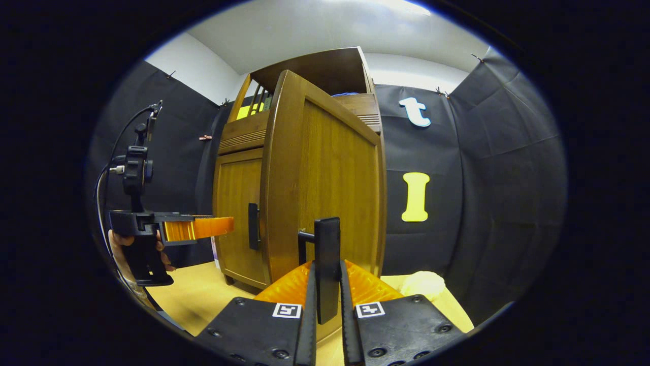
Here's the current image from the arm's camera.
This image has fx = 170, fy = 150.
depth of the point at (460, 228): 73.0 cm
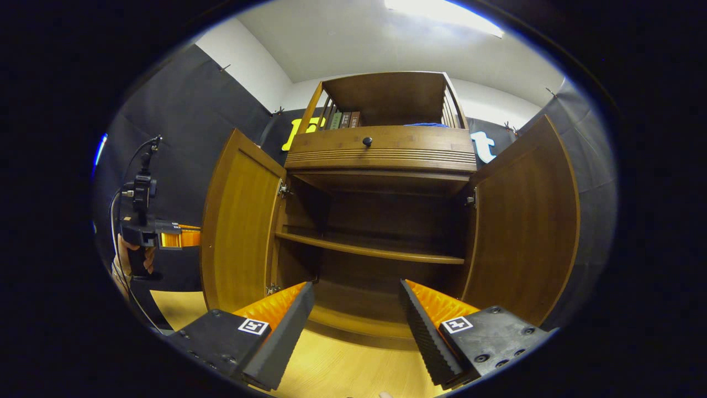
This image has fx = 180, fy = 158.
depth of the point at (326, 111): 92.4 cm
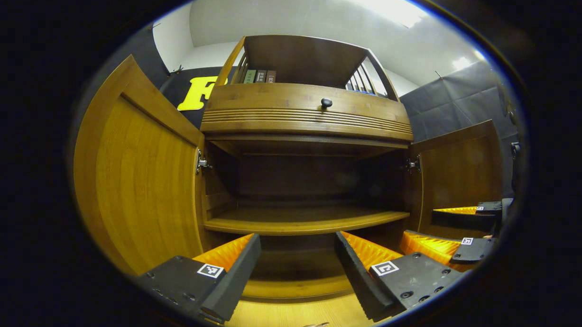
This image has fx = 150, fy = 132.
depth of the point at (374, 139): 33.7 cm
